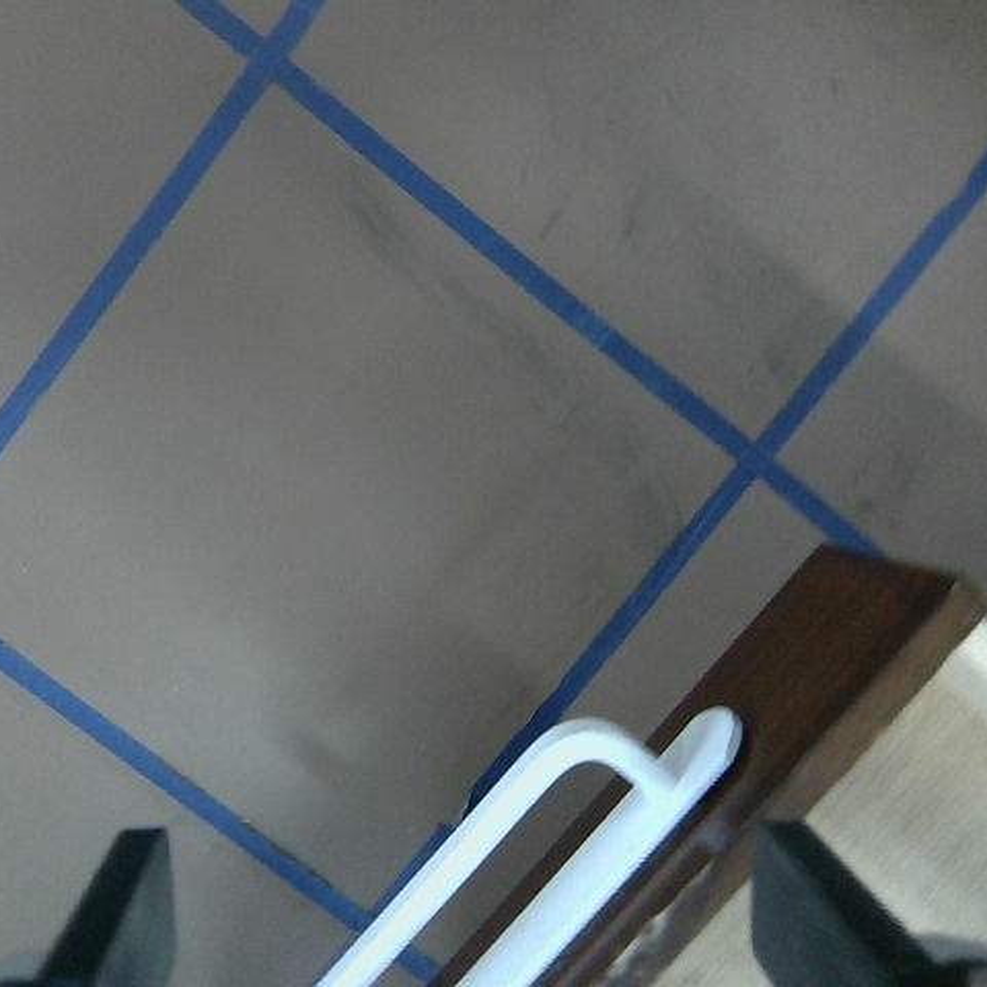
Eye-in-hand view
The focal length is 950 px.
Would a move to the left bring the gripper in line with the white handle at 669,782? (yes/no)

No

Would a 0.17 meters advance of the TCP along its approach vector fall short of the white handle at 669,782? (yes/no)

No

